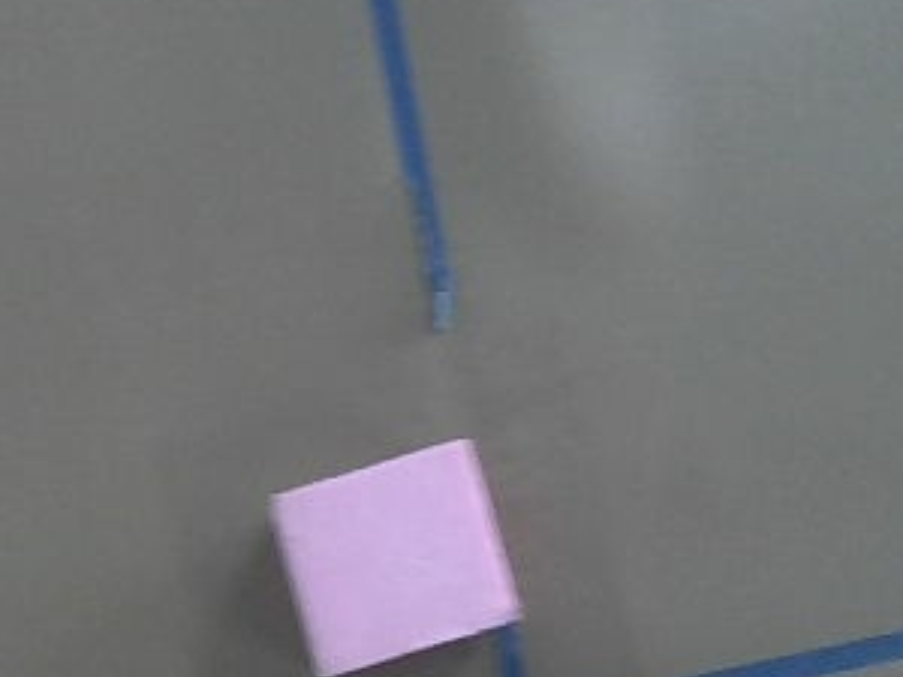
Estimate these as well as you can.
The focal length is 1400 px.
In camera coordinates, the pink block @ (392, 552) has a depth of 43.2 centimetres.
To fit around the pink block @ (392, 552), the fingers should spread 6.5 centimetres.
